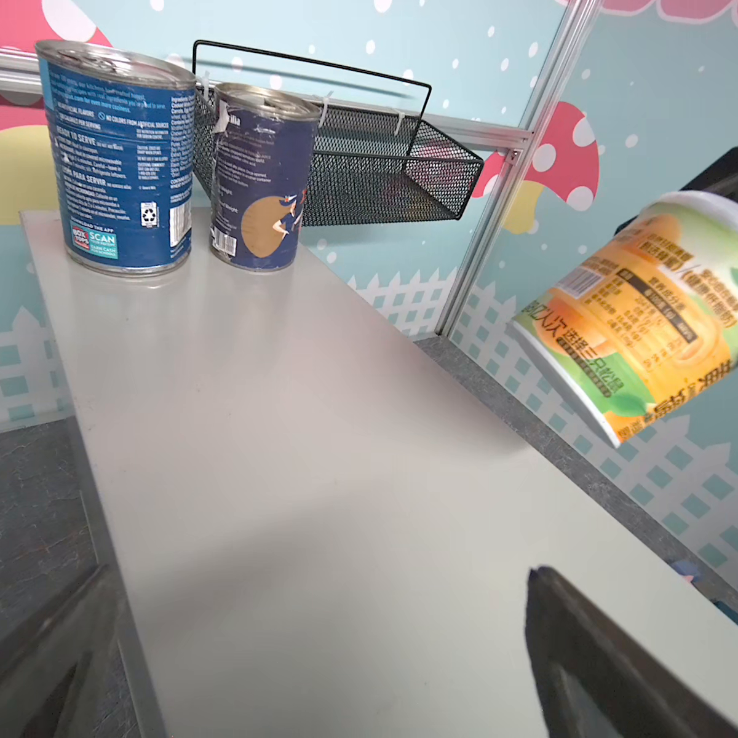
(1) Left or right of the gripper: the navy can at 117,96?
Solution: Left.
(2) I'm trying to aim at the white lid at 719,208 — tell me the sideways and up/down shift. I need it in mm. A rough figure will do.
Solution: Right 164 mm, then up 63 mm.
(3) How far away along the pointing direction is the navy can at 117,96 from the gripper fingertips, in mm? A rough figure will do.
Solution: 192 mm.
